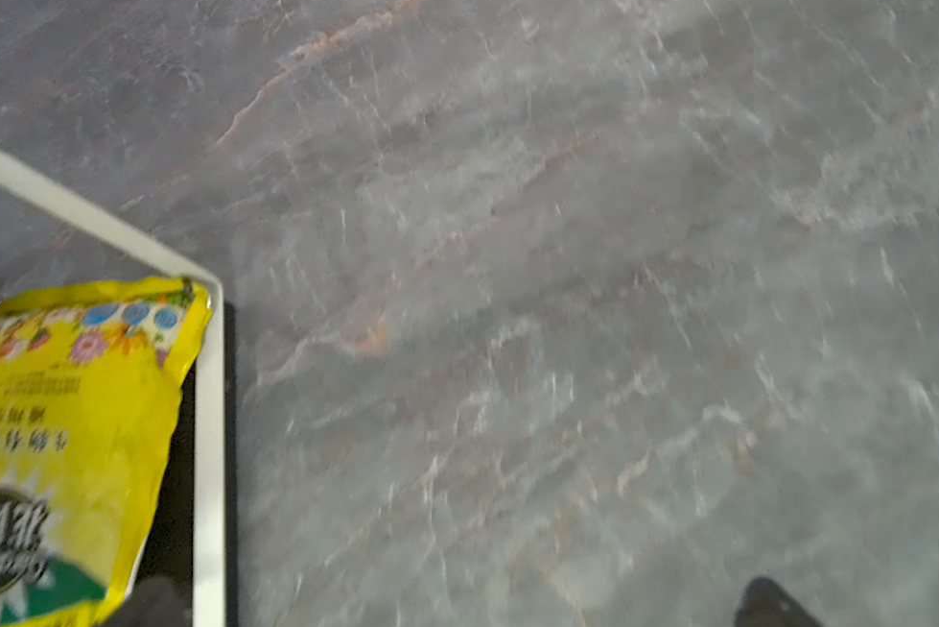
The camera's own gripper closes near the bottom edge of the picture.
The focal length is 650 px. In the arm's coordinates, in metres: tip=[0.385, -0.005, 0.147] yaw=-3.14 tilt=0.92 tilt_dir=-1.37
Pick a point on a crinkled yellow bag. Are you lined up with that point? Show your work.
Crinkled yellow bag: at (28, 499)
Where the gripper would land, going straight down: (557, 596)
Error right in the image ≈ -0.178 m
Error up in the image ≈ 0.026 m
Image right, in the arm's axes = (cos(yaw), sin(yaw)) = (cos(-3.14), sin(-3.14)) = (-1.000, -0.002)
Image up, in the arm's axes = (-sin(yaw), cos(yaw)) = (0.002, -1.000)
Move = error right × image right + error up × image up = -0.178 × (-1.000, -0.002) + 0.026 × (0.002, -1.000) = (0.178, -0.026) m
Target = tip + move = (0.385, -0.005) + (0.178, -0.026) = (0.563, -0.031) m
Distance to move = √(0.178² + (-0.026)²) = 0.180 m
Lined up (within 0.02 m)? 0.180 ≥ 0.02, so no
